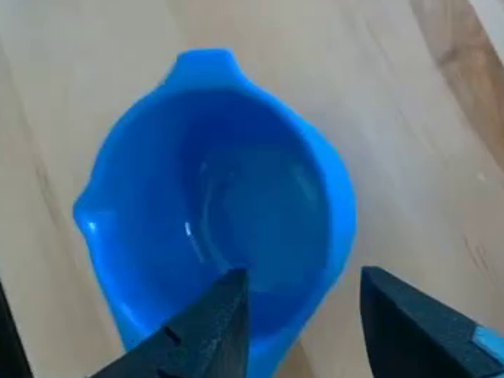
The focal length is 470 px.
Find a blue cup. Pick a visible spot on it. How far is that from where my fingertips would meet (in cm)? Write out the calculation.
Where the fingertips would meet: at (312, 286), depth ≈ 10.9 cm
Blue cup: at (217, 196), depth ≈ 16.5 cm
Ahead = object depth − fingertip depth = 16.5 − 10.9 = 5.6 cm
Right of the fingertips ≈ -2.8 cm
Down from the fingertips ≈ -2.2 cm
Straight-line distance = √(ahead² + right² + down²) = √(5.6² + (-2.8)² + (-2.2)²) = 6.6 cm
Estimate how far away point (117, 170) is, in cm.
13.9
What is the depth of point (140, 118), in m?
0.129
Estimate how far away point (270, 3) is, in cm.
16.1
